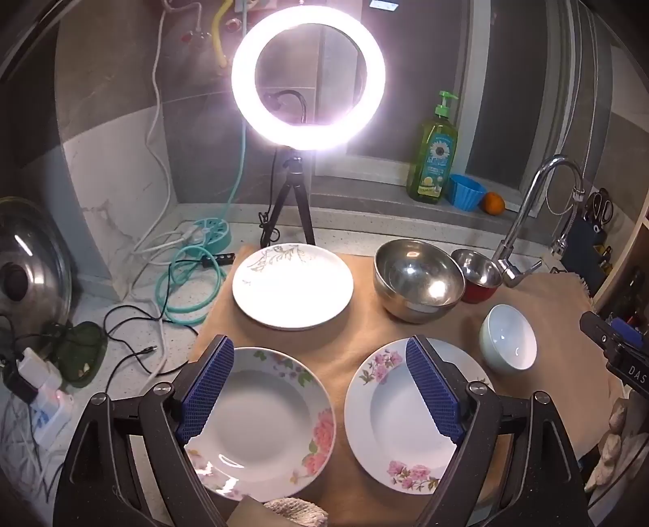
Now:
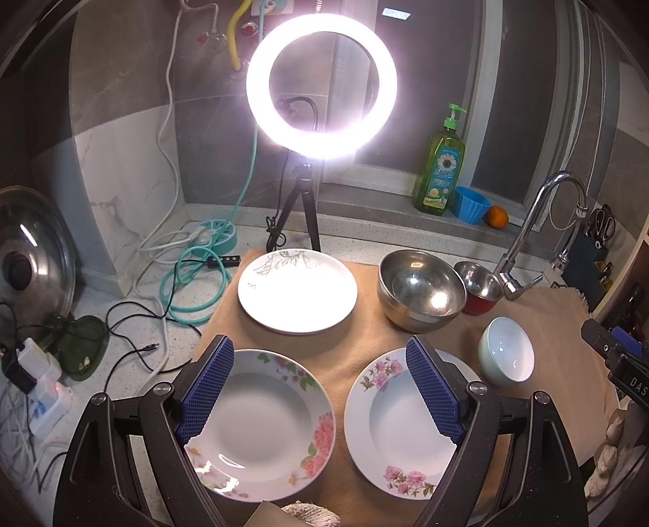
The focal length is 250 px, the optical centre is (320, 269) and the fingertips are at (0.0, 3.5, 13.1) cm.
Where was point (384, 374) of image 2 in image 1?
[383, 367]
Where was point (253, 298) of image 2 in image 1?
[248, 295]
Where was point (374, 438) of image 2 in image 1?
[376, 433]
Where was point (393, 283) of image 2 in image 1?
[389, 274]
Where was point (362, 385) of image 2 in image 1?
[362, 379]
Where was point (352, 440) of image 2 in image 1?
[353, 436]
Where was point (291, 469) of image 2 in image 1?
[293, 467]
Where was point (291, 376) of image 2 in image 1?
[288, 373]
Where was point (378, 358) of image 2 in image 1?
[377, 351]
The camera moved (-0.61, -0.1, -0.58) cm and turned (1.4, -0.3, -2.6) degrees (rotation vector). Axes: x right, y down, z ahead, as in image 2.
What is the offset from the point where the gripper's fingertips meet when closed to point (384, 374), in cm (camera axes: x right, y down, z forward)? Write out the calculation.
Match in image 1: (383, 367)
Lens distortion: small
Corrected for the turn = (383, 367) rotated by (-1.4, 0.3, 2.6) degrees = (380, 377)
Parallax in x = 380 - 384 = -4 px, too small to triangulate
Estimated depth: about 27.8 cm
Right of the camera: about 7.8 cm
Down from the camera: about 12.9 cm
From the fingertips = (right, down, depth) - fingertips = (7.8, 12.9, 27.8) - (0.0, 3.5, 13.1) = (7.8, 9.4, 14.7) cm
Between the fingers? no
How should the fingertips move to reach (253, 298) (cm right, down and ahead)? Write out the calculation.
Match in image 1: (248, 295)
Lens distortion: small
Corrected for the turn = (248, 295) rotated by (-1.4, 0.3, 2.6) degrees = (248, 298)
Parallax in x = 248 - 253 = -5 px, too small to triangulate
Estimated depth: about 35.9 cm
Right of the camera: about -9.9 cm
Down from the camera: about 4.4 cm
From the fingertips = (right, down, depth) - fingertips = (-9.9, 4.4, 35.9) - (0.0, 3.5, 13.1) = (-9.9, 0.9, 22.8) cm
Between the fingers? no
